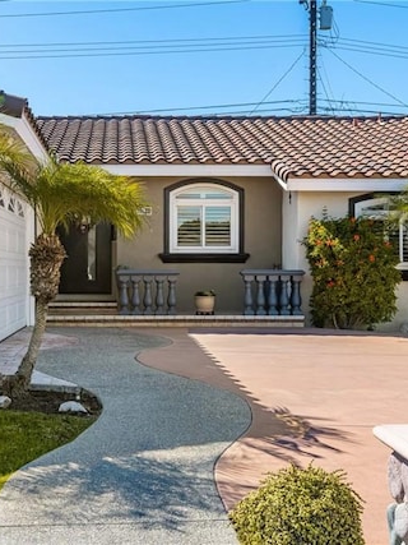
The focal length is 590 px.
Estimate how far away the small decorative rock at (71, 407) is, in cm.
612.9
